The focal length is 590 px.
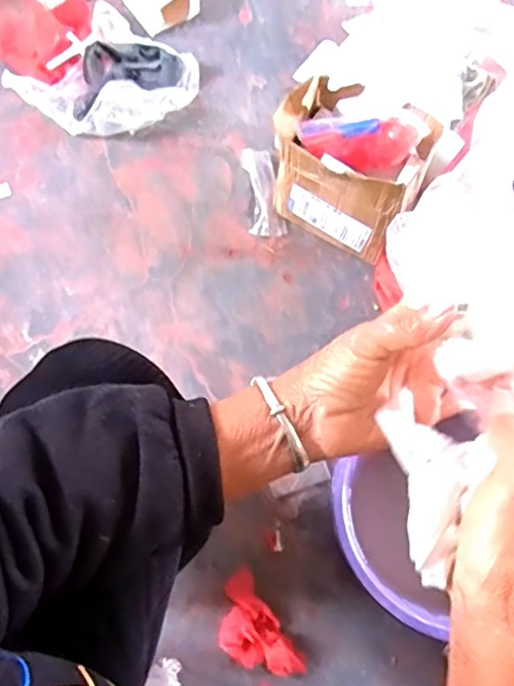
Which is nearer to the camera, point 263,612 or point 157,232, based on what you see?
point 263,612

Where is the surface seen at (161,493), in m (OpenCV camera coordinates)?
(-0.050, 0.079, 0.305)

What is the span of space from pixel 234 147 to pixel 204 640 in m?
0.763

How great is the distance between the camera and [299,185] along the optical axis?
850 millimetres

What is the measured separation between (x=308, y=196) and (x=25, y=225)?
1.469 feet

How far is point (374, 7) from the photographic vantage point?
112.1 centimetres

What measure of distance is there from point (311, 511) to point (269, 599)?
0.403 ft

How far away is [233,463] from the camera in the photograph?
1.057ft

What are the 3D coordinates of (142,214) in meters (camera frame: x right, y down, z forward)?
(-0.182, -0.204, 0.947)

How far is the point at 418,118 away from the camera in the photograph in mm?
794

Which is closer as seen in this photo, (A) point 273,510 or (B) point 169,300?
(A) point 273,510

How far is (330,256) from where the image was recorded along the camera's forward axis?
0.928 metres

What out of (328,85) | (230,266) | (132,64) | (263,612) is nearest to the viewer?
(263,612)

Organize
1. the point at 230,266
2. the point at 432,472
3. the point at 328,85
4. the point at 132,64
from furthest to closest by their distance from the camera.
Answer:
the point at 132,64
the point at 230,266
the point at 328,85
the point at 432,472

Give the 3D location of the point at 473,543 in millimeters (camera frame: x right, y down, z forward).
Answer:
(99, 92, 265)

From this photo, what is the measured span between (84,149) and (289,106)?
0.383 m

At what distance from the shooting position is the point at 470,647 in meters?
0.258

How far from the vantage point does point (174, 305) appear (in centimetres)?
88.6

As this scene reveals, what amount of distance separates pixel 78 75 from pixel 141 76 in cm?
10.9

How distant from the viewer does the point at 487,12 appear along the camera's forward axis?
1.083 metres

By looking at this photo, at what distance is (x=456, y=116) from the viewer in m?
0.878

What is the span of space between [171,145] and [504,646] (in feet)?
3.067

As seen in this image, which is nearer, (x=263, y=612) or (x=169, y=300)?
(x=263, y=612)
